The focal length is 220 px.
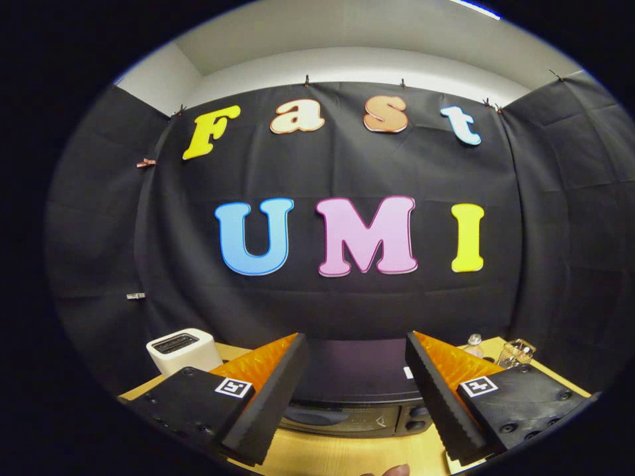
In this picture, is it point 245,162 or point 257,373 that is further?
point 245,162

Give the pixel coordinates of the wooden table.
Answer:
(350, 456)

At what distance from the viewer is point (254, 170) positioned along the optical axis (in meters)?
0.823

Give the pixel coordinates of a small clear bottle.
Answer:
(473, 344)

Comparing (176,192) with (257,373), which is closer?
(257,373)

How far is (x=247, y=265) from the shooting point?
81.6 cm

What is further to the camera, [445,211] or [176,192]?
[176,192]

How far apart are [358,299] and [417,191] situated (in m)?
0.520

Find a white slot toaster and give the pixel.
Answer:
[181, 350]

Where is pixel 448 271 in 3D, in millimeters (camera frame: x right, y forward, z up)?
(500, 715, -147)

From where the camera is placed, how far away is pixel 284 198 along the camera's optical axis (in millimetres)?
806

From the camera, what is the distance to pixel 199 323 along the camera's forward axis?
2.735 feet

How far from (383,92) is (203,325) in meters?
1.494

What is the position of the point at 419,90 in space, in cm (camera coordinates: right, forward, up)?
(45.4, 75.3, 86.7)

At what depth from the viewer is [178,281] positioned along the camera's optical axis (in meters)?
0.843

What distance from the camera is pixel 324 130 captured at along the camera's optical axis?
79.7 centimetres

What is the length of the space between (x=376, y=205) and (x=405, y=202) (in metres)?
0.113

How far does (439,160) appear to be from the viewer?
0.736m

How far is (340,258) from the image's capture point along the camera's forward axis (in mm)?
773

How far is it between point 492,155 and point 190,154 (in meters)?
1.458

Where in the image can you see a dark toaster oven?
(356, 380)
